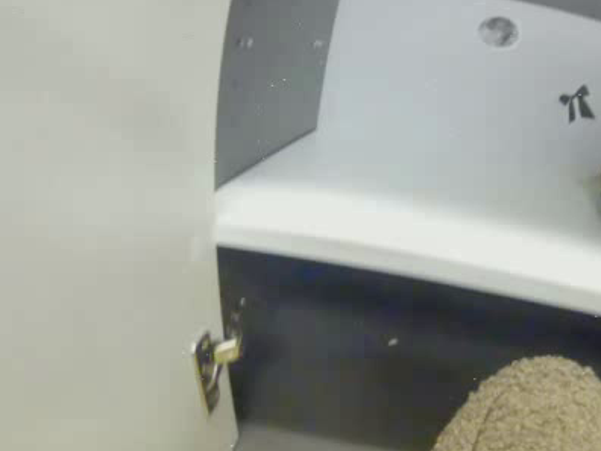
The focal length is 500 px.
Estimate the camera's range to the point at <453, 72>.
16.7 inches
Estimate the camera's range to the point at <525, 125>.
16.7 inches
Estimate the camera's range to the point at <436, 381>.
13.4 inches
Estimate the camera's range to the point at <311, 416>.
12.2 inches
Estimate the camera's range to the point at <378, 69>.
17.5 inches
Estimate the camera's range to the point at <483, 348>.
14.9 inches
